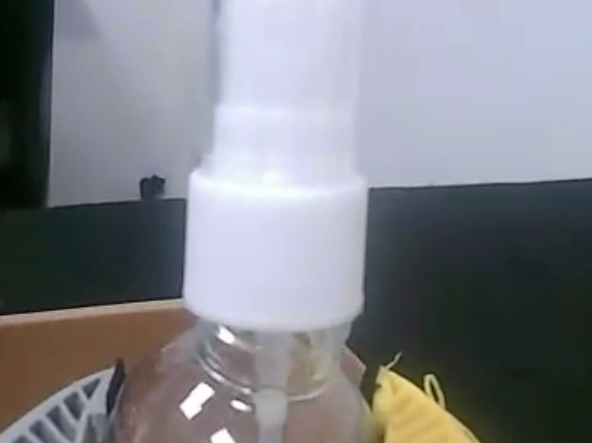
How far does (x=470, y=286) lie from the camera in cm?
39.5

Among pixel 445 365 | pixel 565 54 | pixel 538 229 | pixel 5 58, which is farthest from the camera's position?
pixel 5 58

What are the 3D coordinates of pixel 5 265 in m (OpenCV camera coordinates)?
(-0.133, 0.020, 0.329)

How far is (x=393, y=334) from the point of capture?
1.109 feet

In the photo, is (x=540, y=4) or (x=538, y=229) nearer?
(x=538, y=229)

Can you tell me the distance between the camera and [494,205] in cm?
50.9

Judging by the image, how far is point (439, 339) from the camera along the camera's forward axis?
34.1 centimetres

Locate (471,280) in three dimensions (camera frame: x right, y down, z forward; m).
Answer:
(0.092, 0.031, 0.402)

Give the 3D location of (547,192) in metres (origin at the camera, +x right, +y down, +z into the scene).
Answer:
(0.176, -0.020, 0.551)

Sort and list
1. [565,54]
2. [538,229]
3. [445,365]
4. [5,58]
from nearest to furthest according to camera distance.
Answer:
[445,365]
[538,229]
[565,54]
[5,58]

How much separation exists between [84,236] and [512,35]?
0.569m

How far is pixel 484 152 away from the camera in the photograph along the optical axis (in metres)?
0.844

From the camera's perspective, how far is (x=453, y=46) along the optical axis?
864mm

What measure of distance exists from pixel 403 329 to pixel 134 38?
1.269 metres

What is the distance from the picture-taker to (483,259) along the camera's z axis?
42.9cm

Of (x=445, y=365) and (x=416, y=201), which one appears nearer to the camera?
(x=445, y=365)

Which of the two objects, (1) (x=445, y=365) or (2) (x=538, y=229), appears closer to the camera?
(1) (x=445, y=365)

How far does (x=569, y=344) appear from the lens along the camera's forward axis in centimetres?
35.9

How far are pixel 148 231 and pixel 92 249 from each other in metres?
0.036

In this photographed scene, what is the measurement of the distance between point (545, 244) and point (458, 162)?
0.423 metres

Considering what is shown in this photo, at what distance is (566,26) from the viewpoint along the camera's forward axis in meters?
0.740

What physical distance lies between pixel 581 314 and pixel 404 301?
91 millimetres

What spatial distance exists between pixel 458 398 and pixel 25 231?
0.217m
